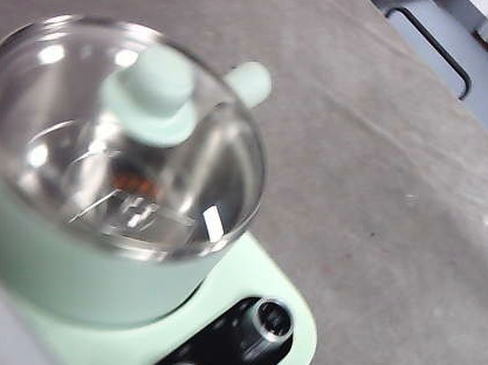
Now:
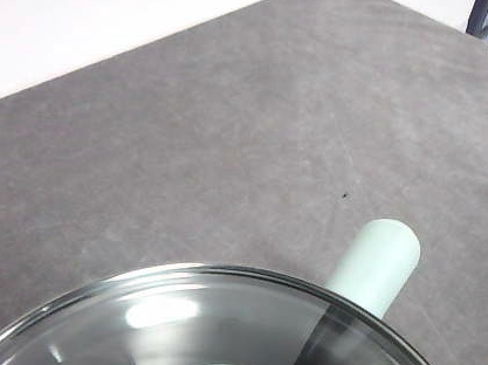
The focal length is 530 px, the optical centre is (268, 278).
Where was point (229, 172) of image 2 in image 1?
[149, 18]
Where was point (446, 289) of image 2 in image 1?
[282, 150]
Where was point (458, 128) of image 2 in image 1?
[325, 51]
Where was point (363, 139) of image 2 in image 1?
[256, 33]
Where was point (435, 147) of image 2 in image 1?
[305, 59]
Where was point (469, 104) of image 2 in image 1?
[339, 38]
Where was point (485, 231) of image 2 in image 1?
[319, 125]
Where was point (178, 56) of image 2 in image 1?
out of view
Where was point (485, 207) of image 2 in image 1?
[325, 110]
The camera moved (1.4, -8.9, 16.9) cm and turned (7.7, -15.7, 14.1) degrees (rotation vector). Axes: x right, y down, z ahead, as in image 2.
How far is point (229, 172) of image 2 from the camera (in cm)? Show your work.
Match in image 1: (149, 18)
Lens distortion: small
With the camera's turn undone = (149, 18) rotated by (-7.7, 15.7, -14.1) degrees = (251, 125)
Disparity in y = 125 - 172 = -47 px
Pixels from centre = 125 - 278 = -153 px
Depth = (focal length * move down - pixels from centre * move ahead) / disparity = (530 * (-8.9) - (-153) * 16.9) / (-47) = (-4717 - (-2585.7)) / (-47) = -2131.3 / (-47) = 45.3 cm
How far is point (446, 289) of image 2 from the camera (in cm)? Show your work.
Match in image 1: (282, 150)
Lens distortion: small
With the camera's turn undone = (282, 150) rotated by (-7.7, 15.7, -14.1) degrees = (405, 202)
Disparity in y = 202 - 289 = -87 px
Pixels from centre = 202 - 278 = -76 px
Depth = (focal length * move down - pixels from centre * move ahead) / disparity = (530 * (-8.9) - (-76) * 16.9) / (-87) = (-4717 - (-1284.4)) / (-87) = -3432.6 / (-87) = 39.5 cm
